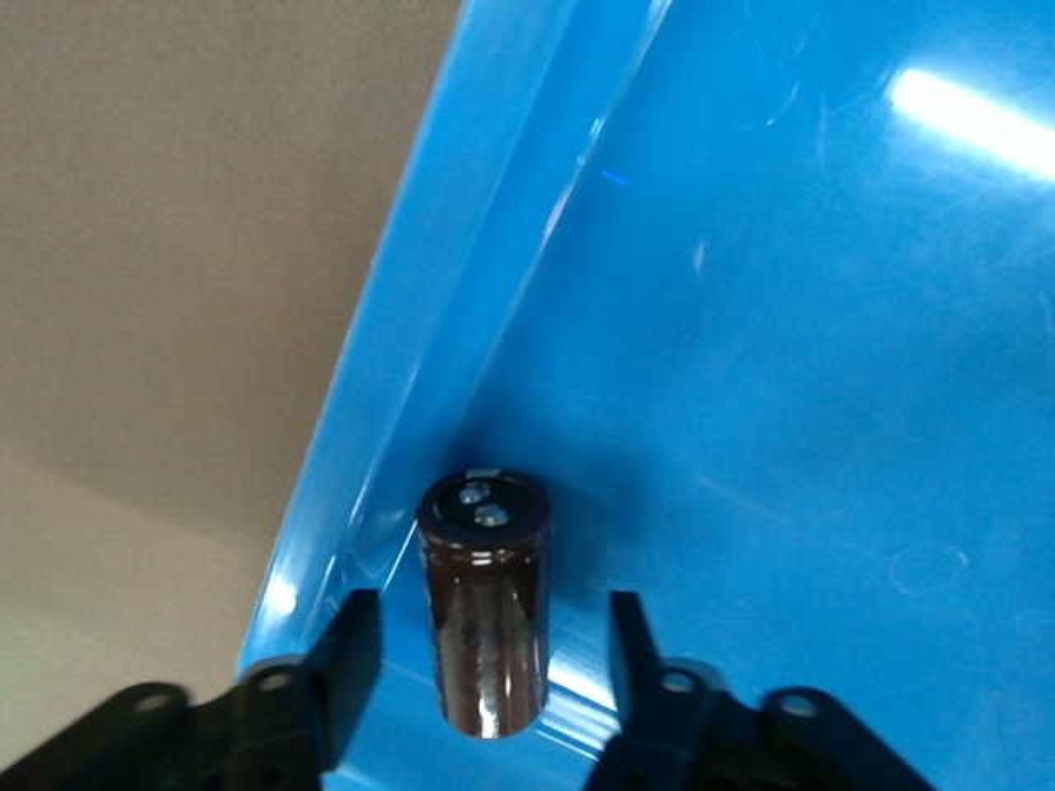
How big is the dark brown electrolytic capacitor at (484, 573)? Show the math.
Actual size ≈ 6.0 cm
Endpoints: (484, 470), (484, 739)
Apparent size = 739 − 470 = 269 px
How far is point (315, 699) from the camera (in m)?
0.113
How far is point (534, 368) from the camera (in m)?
0.139
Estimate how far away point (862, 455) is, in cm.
13.6
